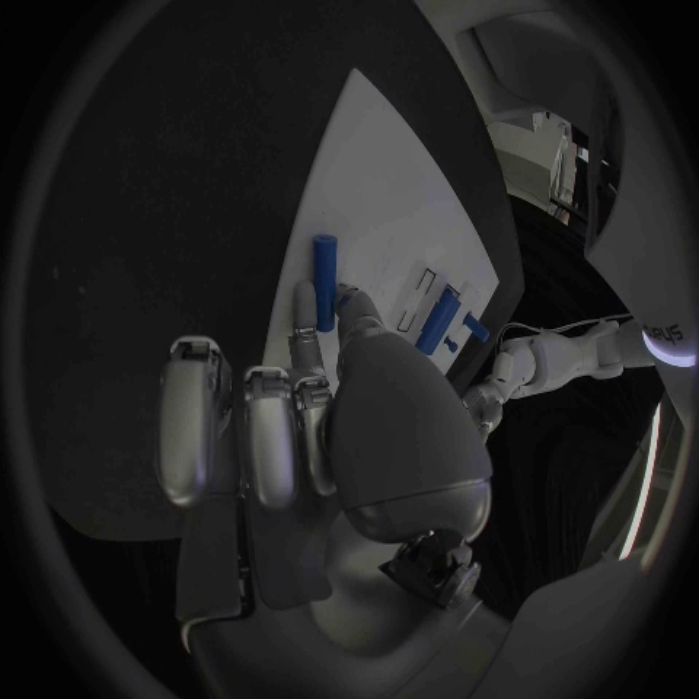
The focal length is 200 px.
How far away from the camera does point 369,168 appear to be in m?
0.10

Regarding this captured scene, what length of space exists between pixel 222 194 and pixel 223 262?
3.1 centimetres

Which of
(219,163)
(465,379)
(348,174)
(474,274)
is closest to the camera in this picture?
(219,163)

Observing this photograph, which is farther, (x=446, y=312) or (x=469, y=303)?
(x=469, y=303)

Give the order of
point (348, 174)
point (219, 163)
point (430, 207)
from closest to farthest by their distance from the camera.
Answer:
point (219, 163) → point (348, 174) → point (430, 207)

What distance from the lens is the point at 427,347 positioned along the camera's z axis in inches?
8.06

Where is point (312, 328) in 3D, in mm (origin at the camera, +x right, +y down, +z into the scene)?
(-22, -9, 125)

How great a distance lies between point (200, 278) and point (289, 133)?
3.18 inches

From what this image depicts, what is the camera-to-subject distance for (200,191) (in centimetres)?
7.0

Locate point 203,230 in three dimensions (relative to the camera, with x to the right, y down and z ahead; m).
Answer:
(-0.076, -0.049, 0.081)

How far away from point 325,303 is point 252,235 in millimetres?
58

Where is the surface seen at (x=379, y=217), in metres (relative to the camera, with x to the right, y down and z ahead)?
(0.023, -0.072, 0.126)

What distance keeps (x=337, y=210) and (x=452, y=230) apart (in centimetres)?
13.2

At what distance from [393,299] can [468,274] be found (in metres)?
0.14

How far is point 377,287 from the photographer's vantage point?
0.522 ft

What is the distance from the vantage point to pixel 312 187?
0.10 meters

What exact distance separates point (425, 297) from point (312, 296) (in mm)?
117

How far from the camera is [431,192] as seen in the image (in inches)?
5.36

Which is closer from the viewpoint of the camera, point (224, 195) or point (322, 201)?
point (224, 195)

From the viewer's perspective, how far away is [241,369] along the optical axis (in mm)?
137

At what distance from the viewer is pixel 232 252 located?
3.75 inches

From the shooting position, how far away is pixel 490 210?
0.19 meters

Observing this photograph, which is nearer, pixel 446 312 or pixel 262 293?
pixel 262 293
